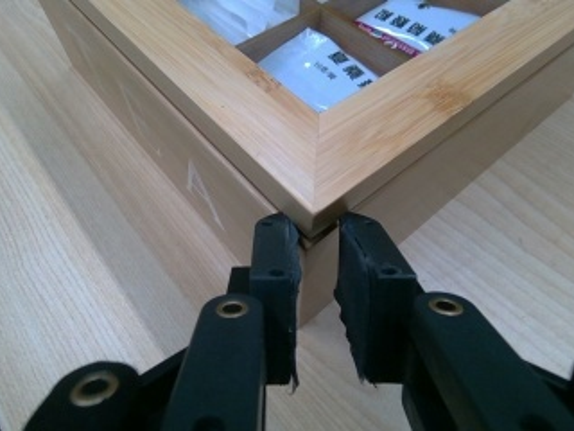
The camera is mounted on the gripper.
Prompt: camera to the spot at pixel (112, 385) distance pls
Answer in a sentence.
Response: The depth of the spot at pixel (112, 385) is 5.5 centimeters.

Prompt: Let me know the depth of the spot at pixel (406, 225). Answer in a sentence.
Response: Measured from the camera, the spot at pixel (406, 225) is 16.9 centimeters away.

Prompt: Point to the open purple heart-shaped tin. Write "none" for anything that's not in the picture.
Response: none

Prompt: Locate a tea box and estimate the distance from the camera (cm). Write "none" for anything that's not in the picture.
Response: (404, 108), 10.0 centimeters

